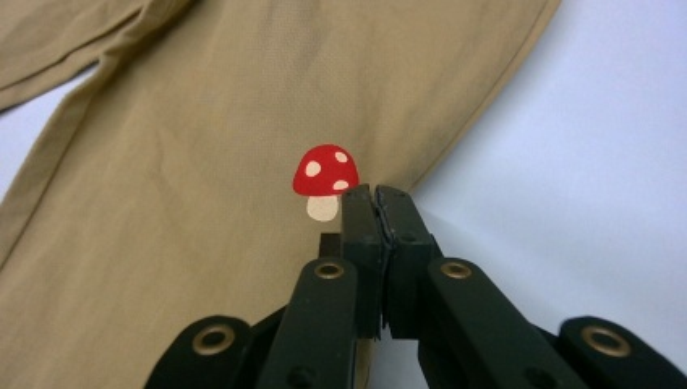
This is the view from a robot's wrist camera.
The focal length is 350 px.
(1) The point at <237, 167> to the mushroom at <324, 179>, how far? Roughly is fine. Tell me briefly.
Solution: Roughly 0.04 meters.
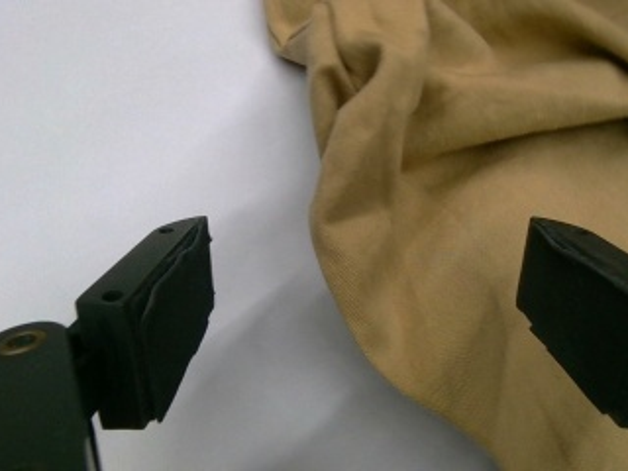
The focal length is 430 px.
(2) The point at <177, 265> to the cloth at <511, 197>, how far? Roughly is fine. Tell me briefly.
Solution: Roughly 0.10 meters.
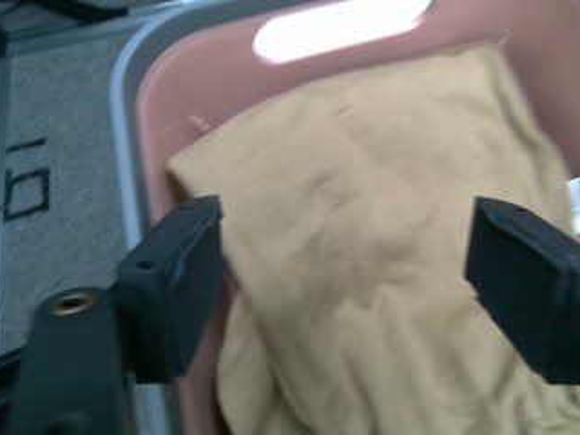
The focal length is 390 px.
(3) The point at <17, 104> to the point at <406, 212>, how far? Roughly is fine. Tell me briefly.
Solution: Roughly 1.25 meters.
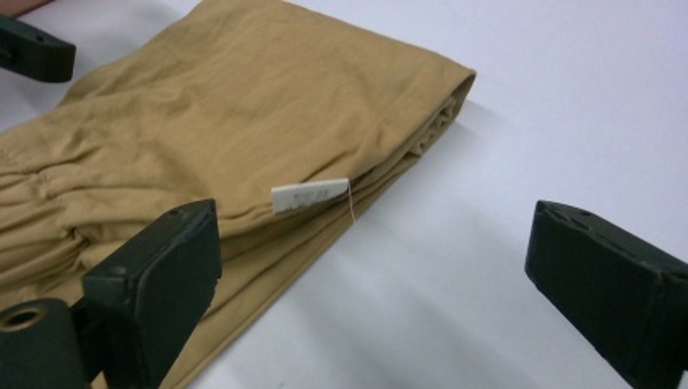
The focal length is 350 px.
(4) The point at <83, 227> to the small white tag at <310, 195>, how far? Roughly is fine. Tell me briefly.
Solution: Roughly 0.09 meters.
